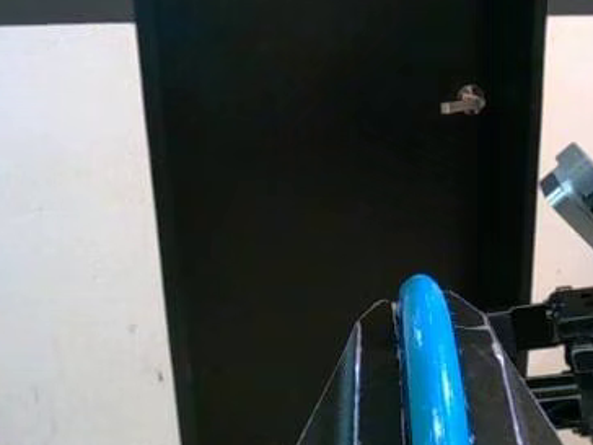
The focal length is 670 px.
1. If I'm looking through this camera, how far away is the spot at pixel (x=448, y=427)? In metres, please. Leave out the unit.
0.068
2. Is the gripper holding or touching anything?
It doesn't appear to be holding or touching any separate object.
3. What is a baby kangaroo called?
A joey
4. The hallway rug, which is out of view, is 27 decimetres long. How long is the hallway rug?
The hallway rug is 27 decimetres long.
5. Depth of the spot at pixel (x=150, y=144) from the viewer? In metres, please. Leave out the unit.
1.141
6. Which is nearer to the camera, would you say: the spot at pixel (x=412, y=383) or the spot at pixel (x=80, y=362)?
spot at pixel (x=412, y=383)
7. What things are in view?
A dark door with a metal handle, pale walls, a rounded blue piece on a black part, and some black and silver hardware at the right edge.
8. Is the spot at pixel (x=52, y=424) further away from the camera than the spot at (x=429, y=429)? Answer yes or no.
Yes
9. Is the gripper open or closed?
Can't tell from this view
